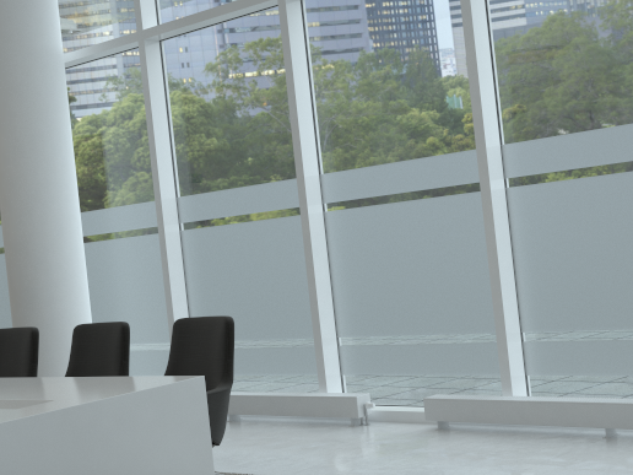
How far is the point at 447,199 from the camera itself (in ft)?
24.1

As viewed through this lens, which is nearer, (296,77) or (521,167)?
(521,167)

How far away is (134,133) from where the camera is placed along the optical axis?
941cm

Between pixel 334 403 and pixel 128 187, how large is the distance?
9.93ft

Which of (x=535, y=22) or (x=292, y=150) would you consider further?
(x=292, y=150)

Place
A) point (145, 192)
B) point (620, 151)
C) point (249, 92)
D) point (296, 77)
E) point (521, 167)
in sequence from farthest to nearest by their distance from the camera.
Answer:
1. point (145, 192)
2. point (249, 92)
3. point (296, 77)
4. point (521, 167)
5. point (620, 151)

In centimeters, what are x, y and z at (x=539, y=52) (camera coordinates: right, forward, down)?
(139, 680, -116)

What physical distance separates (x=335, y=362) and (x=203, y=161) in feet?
6.76

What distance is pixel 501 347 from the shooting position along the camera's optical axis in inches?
273

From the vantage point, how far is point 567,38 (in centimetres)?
665

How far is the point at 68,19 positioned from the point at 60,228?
206 cm

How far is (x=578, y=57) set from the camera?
6613 millimetres

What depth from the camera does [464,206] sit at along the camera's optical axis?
7.26m

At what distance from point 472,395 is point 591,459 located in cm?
134

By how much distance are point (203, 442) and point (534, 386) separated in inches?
108

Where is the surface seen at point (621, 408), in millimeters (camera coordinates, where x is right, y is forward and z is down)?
(1731, 6153, 968)

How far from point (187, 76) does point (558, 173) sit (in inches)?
138

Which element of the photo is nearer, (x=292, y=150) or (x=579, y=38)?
(x=579, y=38)

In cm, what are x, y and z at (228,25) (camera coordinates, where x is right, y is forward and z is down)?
(-69, 861, -168)

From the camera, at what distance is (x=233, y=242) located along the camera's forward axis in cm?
873

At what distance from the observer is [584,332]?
22.0ft

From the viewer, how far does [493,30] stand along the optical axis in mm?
7012

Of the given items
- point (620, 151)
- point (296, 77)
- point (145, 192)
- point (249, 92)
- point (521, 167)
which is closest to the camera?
point (620, 151)
